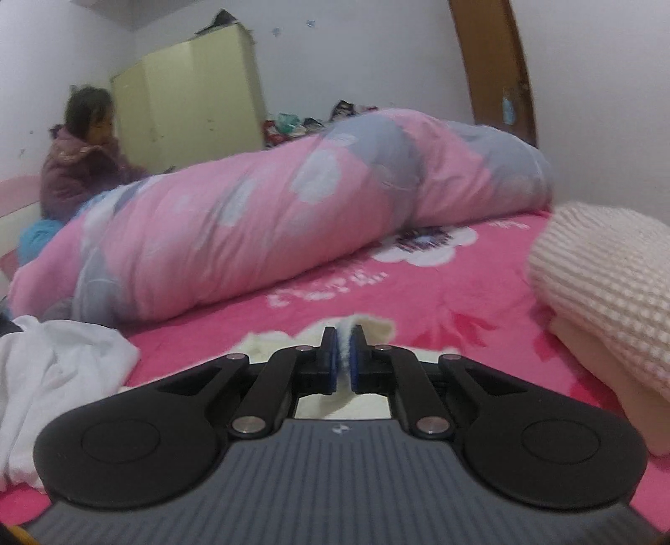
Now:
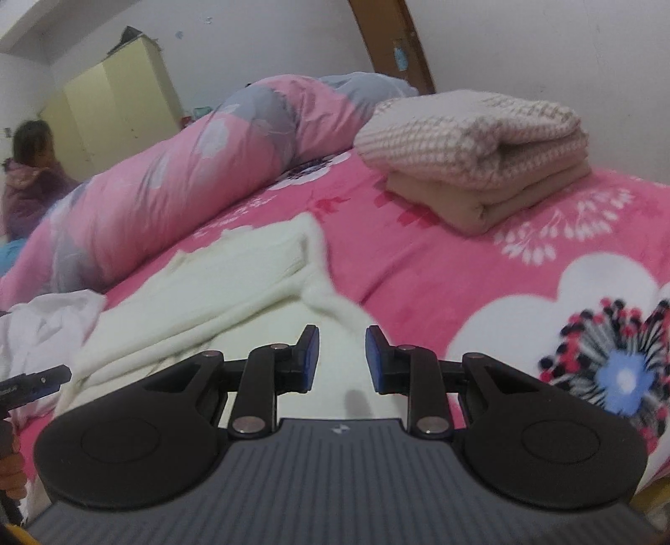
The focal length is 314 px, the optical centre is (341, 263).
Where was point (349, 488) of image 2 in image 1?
on the gripper
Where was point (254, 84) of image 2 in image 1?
[378, 114]
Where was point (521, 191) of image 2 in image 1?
out of view
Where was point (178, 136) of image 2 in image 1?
[267, 156]
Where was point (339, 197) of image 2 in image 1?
[485, 319]
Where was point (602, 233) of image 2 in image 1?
out of view
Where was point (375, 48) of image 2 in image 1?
[480, 92]
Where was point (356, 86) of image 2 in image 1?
[493, 147]
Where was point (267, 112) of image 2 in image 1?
[391, 158]
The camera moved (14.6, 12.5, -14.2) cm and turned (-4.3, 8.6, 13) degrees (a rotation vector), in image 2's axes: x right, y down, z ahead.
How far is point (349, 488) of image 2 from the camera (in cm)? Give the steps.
In image 1: it moves with the camera, so can't triangulate
Depth by eye ≈ 4.2 cm
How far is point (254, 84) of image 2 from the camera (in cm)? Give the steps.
In image 1: (378, 114)
Lens distortion: too large to triangulate
Depth by eye ≈ 75.3 cm
